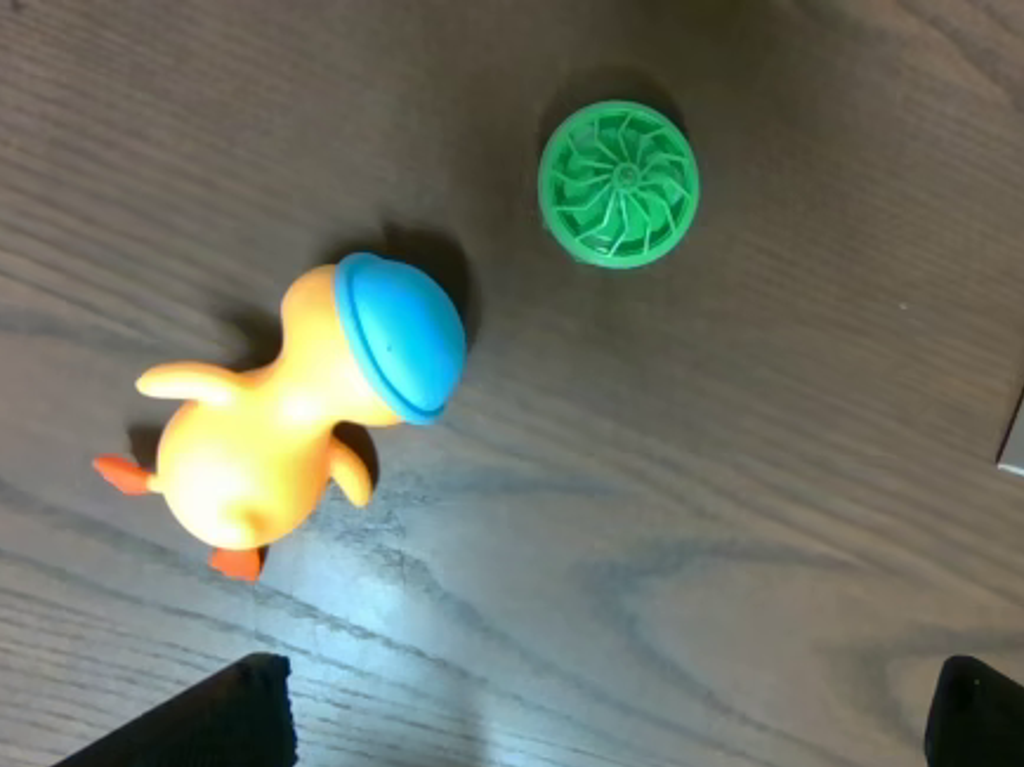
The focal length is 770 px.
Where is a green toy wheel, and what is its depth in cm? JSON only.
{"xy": [619, 175], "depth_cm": 23.8}
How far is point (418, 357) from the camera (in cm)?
22.0
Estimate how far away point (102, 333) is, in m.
0.25
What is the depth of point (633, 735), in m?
0.29
